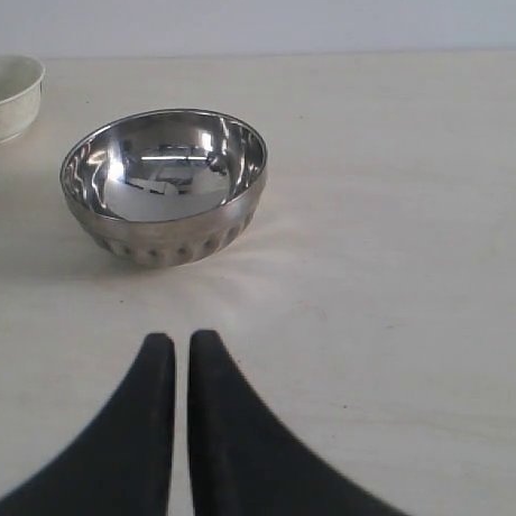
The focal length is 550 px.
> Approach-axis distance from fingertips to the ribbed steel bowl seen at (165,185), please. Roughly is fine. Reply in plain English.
It's 27 centimeters.
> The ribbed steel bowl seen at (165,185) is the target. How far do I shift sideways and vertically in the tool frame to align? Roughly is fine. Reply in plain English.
Move the gripper 1 centimeter to the left and 4 centimeters down.
